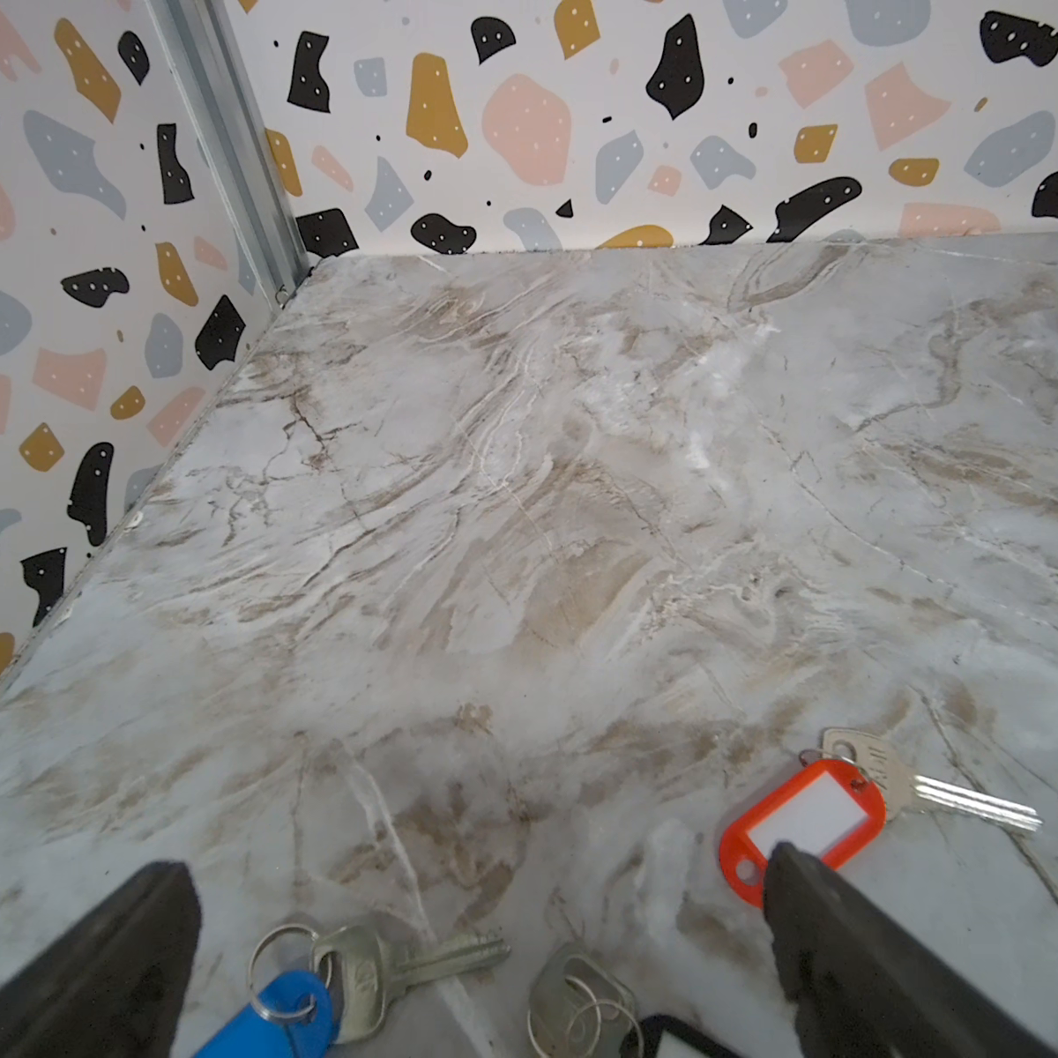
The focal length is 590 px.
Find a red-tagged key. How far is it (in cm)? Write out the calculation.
Position in the image: (823, 813)
Edge pixels: (731, 886), (870, 780)
Span in pixels = sqrt((870 - 731)^2 + (886 - 780)^2) = 175 px
Actual span ≈ 4.9 cm
Distance from the camera = focal length * actual span / span in pixels = 590 * 4.9 / 175 = 16.5 cm
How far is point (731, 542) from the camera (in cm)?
23.1
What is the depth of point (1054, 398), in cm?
25.6
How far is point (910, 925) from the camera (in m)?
0.149
